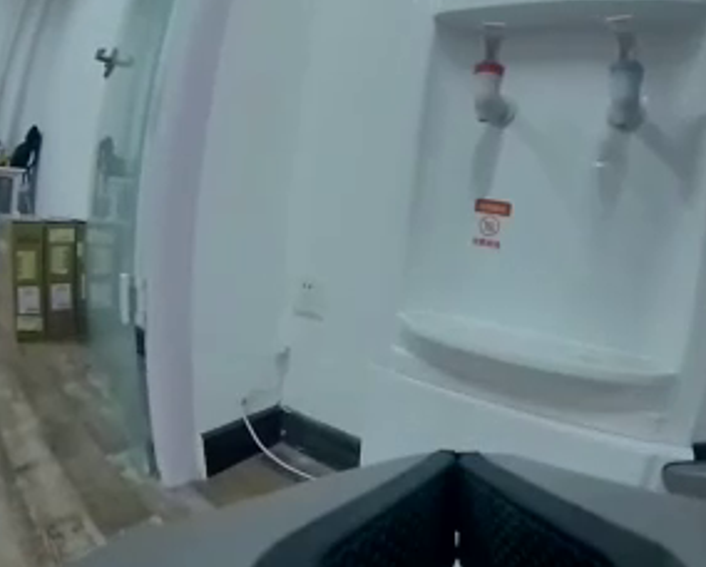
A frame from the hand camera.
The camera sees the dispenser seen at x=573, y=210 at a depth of 0.267 m.
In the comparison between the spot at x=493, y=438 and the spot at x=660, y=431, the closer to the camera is the spot at x=660, y=431.
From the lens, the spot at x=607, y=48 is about 0.228 m away.
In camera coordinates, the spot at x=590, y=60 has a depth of 0.240 m.
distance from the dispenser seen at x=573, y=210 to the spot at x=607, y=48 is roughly 0.143 m
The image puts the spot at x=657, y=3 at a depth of 0.184 m.
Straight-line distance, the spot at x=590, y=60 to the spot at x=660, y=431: 0.307 m.
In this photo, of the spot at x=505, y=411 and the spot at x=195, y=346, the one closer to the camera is the spot at x=505, y=411.
